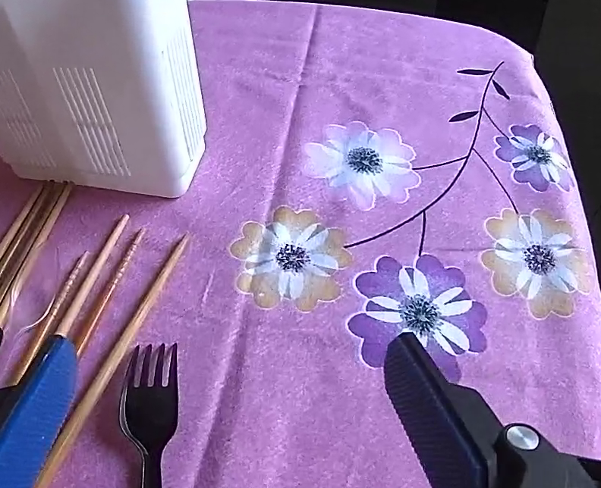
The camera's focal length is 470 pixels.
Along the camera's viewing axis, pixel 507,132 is 31cm out.
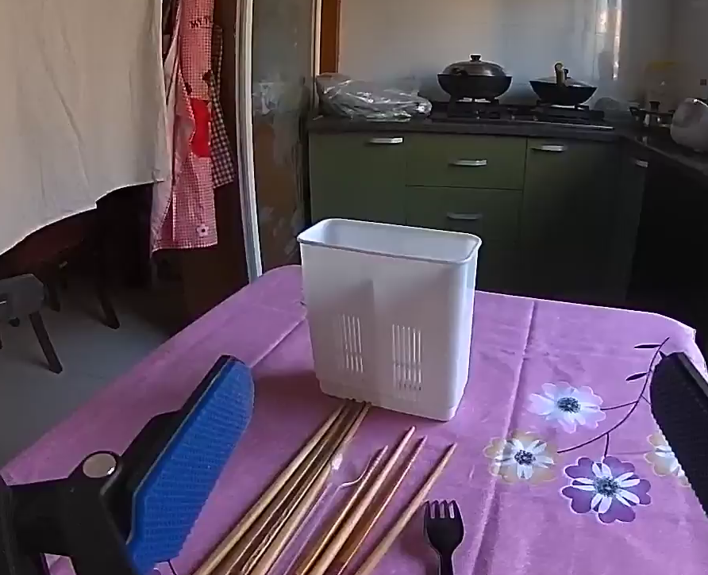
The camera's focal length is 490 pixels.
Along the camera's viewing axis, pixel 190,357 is 52cm out.
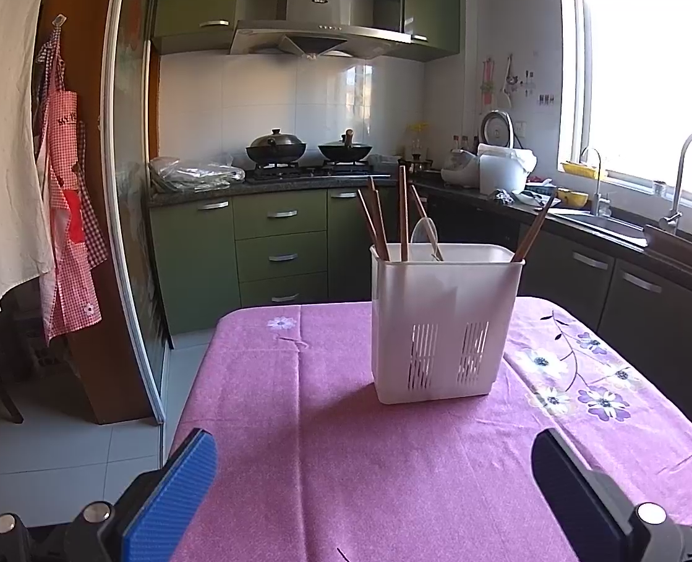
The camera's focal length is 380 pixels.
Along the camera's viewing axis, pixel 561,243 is 103cm out.
